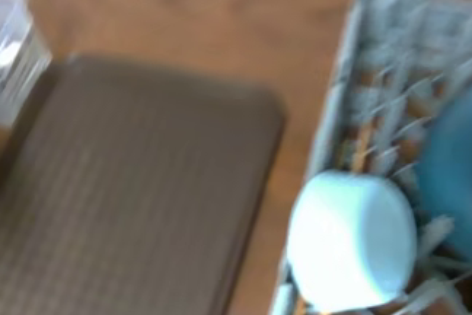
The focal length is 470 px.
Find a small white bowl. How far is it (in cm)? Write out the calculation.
Pixel: (353, 225)
Edge pixels: (351, 175), (351, 308)
Span in the image = 308 − 175 = 133 px
Physical span ≈ 10.1 cm
Distance = focal length × physical span / span in the image = 470 × 10.1 / 133 = 35.7 cm
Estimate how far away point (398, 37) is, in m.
0.512
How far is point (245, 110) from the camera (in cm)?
53.4
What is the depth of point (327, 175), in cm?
38.5
